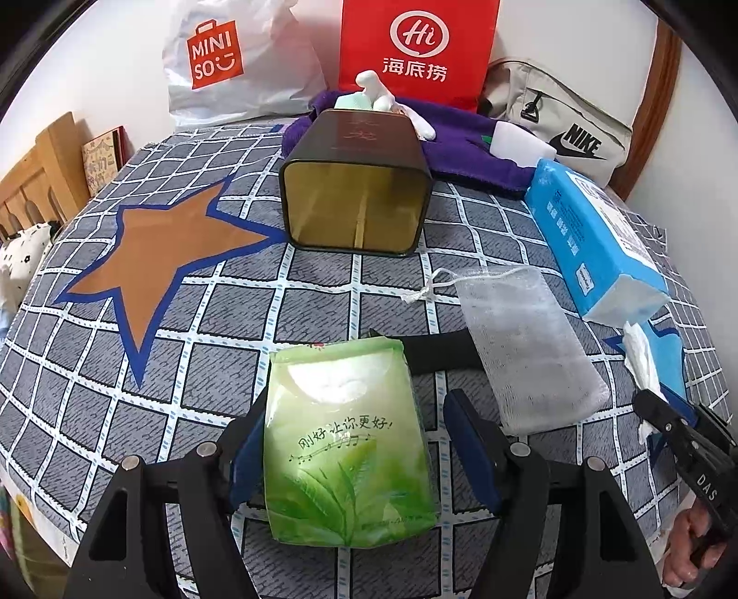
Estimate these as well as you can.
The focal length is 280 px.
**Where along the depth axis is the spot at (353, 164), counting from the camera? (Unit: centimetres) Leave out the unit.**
12.5

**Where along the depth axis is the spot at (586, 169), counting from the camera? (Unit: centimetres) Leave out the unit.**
35.4

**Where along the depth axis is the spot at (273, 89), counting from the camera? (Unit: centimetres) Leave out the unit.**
28.0

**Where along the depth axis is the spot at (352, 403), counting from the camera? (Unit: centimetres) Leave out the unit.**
8.9

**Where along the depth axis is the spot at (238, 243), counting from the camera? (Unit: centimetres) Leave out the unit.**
16.8

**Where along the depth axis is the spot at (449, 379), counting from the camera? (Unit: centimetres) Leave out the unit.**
13.2

